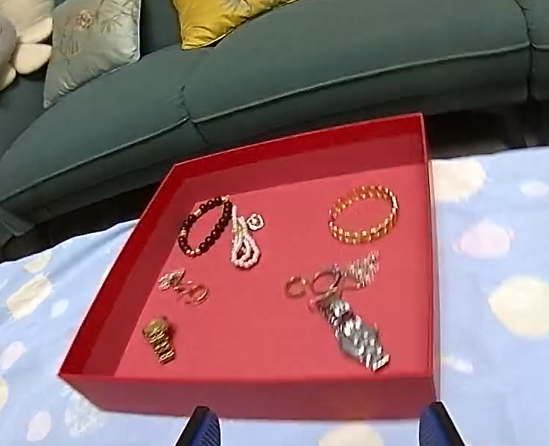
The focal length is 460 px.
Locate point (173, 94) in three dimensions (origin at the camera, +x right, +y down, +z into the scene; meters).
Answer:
(-0.221, -0.284, 0.965)

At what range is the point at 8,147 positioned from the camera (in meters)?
1.247

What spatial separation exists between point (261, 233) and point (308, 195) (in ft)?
0.179

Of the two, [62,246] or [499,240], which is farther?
[62,246]

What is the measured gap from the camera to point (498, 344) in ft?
0.739

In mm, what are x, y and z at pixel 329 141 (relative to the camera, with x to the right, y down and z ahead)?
(46, -70, 387)

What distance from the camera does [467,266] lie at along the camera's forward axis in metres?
0.275

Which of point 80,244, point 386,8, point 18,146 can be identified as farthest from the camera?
point 18,146

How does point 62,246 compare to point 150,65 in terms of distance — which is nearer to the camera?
point 62,246

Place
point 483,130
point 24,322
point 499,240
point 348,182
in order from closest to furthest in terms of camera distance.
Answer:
1. point 499,240
2. point 348,182
3. point 24,322
4. point 483,130

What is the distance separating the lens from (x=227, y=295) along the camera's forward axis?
343 millimetres

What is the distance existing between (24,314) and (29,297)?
0.073ft

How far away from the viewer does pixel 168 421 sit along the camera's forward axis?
270 mm

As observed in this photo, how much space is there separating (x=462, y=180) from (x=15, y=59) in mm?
1537

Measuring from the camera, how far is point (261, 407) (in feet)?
0.762

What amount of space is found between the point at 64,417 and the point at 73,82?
4.130 feet

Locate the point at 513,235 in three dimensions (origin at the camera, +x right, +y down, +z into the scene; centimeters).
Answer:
(16.1, 0.5, 28.0)

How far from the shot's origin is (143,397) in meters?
0.259

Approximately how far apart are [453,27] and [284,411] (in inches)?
30.39

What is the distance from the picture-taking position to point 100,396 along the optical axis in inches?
10.84

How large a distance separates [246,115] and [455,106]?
16.50 inches

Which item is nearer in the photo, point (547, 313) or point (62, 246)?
point (547, 313)

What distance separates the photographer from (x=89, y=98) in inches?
45.21
